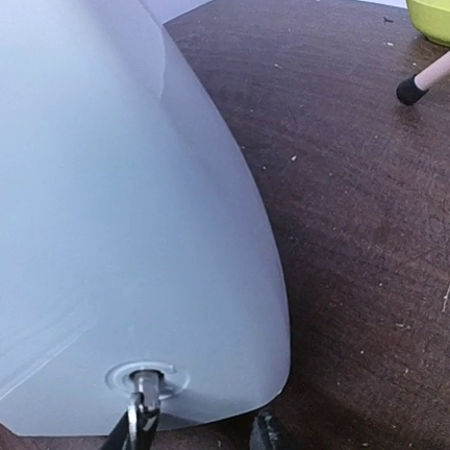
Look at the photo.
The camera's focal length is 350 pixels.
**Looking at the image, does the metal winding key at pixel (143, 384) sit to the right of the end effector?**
no

